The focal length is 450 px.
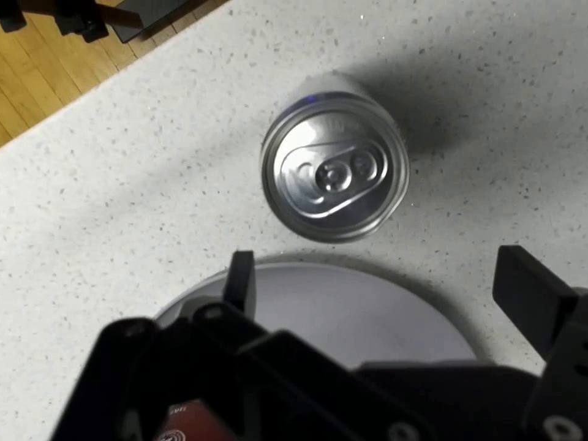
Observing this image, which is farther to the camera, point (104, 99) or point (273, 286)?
point (273, 286)

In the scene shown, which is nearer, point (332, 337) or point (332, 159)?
point (332, 159)

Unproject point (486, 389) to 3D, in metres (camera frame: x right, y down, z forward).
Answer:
(0.038, 0.033, 0.088)

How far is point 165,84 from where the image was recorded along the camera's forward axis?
0.835 feet

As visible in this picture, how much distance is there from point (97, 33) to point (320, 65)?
0.842 ft

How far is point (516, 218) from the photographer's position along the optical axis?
0.904 feet

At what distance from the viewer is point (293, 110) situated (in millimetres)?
158

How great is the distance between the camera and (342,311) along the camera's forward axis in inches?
11.84

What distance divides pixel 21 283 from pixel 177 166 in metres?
0.144

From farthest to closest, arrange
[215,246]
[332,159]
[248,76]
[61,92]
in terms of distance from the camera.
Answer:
1. [61,92]
2. [215,246]
3. [248,76]
4. [332,159]

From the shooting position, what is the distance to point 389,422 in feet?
0.233

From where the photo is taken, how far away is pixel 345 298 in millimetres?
295

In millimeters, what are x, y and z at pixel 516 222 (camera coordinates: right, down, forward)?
(137, 1, 277)

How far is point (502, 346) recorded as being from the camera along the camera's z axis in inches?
12.21

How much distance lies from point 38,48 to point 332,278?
3.682 feet

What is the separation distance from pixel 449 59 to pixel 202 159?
151 mm

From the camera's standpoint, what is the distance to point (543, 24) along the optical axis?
0.235 metres

